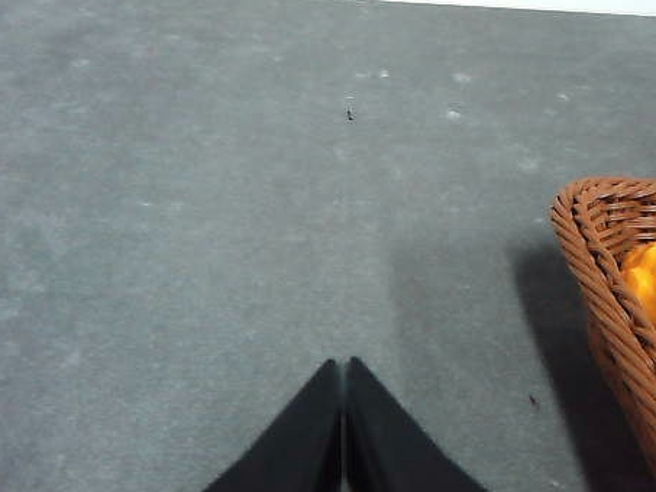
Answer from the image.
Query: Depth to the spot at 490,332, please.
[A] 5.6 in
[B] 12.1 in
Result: [B]
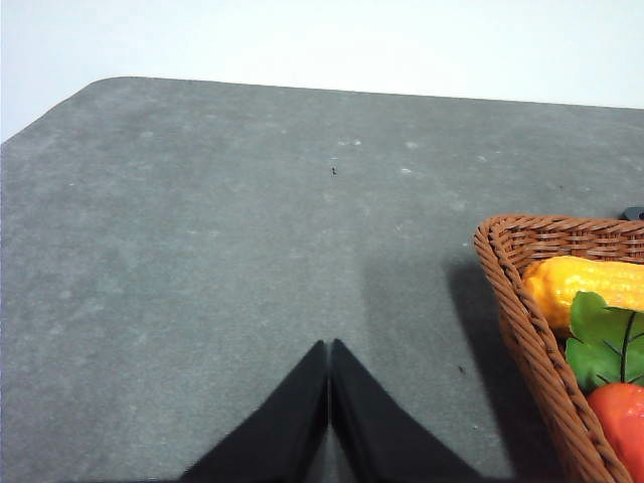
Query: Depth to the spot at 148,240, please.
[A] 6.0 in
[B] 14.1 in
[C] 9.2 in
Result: [B]
